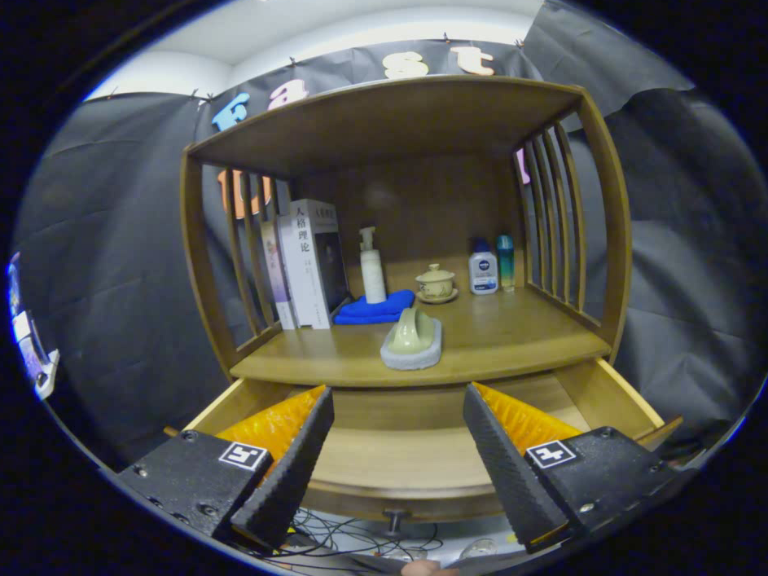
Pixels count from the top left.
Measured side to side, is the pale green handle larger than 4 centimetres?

yes

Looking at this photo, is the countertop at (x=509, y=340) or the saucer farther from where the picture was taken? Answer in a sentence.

Out of the countertop and the saucer, the one further from the camera is the saucer.

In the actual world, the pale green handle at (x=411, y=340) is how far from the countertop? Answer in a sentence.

Between the pale green handle and the countertop, the distance is 14.2 centimetres.

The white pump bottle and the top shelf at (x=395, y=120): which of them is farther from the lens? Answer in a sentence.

Comparing how far the white pump bottle and the top shelf are from the camera, the farther is the white pump bottle.

